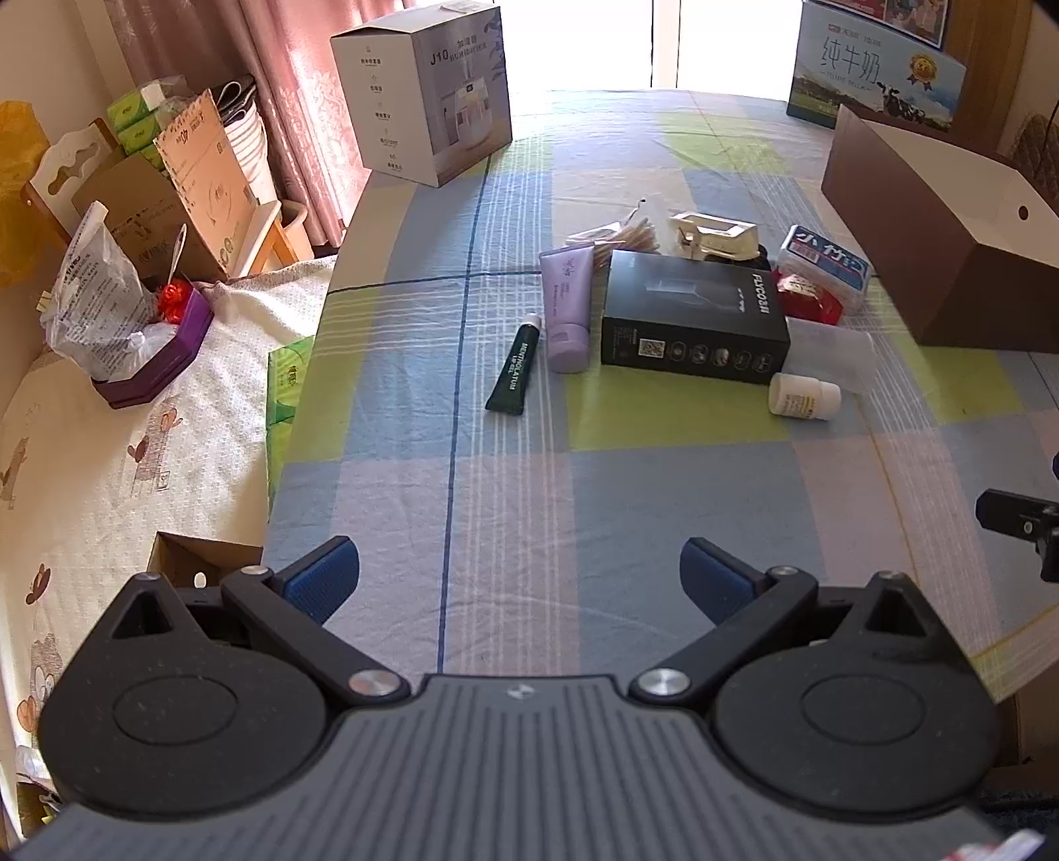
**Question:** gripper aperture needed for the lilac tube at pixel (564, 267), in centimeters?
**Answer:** Around 3.2 centimeters

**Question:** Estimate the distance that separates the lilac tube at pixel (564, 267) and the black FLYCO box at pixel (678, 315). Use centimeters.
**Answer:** Around 10.1 centimeters

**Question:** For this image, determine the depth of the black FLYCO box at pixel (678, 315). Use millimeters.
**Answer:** Around 301 millimeters

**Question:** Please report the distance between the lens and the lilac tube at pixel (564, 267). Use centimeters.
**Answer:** Around 35.7 centimeters

